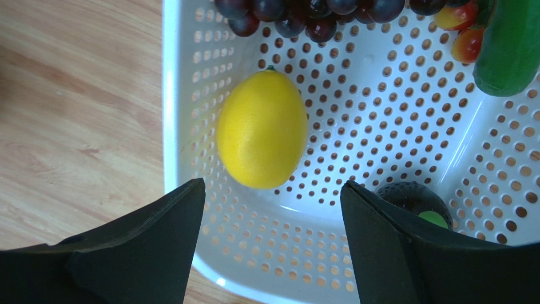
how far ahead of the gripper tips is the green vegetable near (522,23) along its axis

6 cm

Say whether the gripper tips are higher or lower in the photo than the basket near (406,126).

lower

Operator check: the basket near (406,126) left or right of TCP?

right

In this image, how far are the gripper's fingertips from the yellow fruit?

5 cm

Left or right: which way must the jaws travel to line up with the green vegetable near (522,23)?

right

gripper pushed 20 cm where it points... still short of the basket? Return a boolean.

false

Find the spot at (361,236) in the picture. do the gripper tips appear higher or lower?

higher

